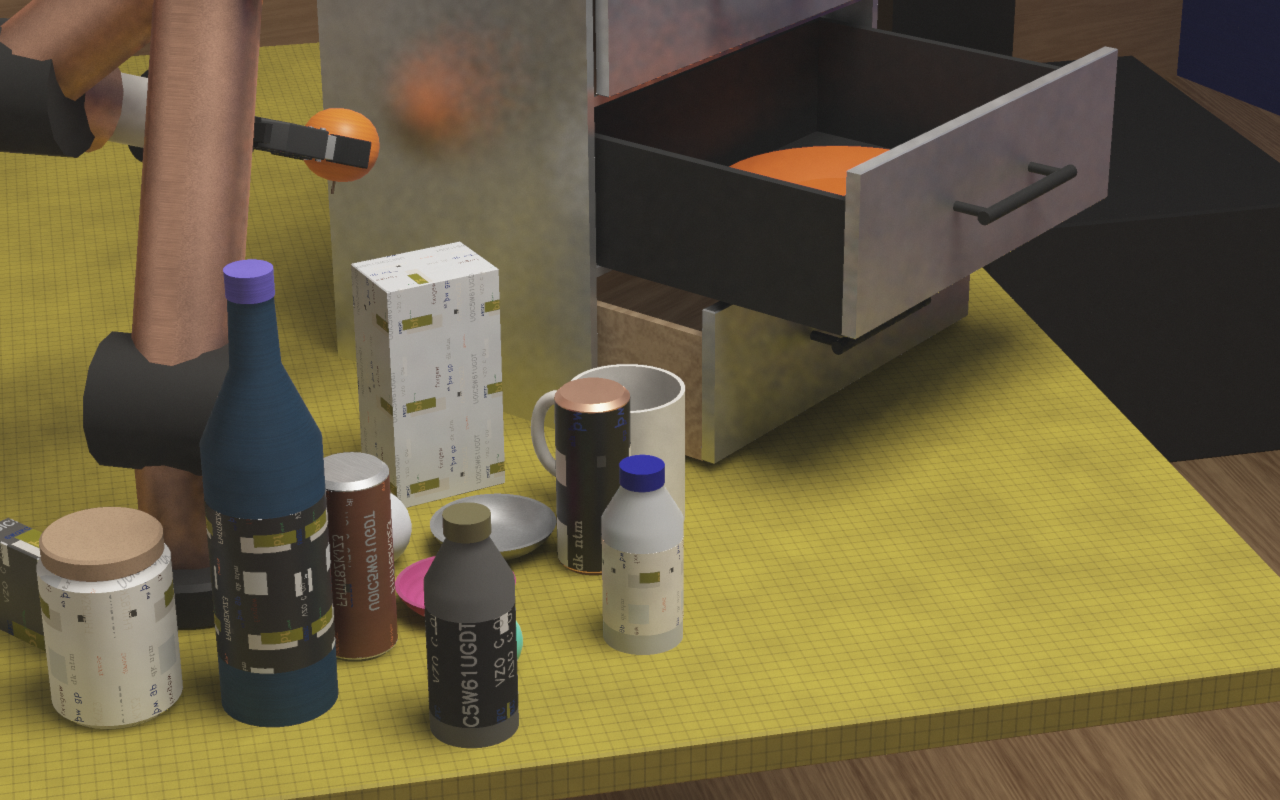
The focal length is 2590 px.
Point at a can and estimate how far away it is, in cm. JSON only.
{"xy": [588, 465], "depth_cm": 180.2}
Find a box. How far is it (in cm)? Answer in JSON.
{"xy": [430, 370], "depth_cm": 190.5}
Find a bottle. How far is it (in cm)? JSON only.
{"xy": [471, 634], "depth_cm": 160.2}
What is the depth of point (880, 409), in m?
2.09
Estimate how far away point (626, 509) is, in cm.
170.8
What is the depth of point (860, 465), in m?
2.00
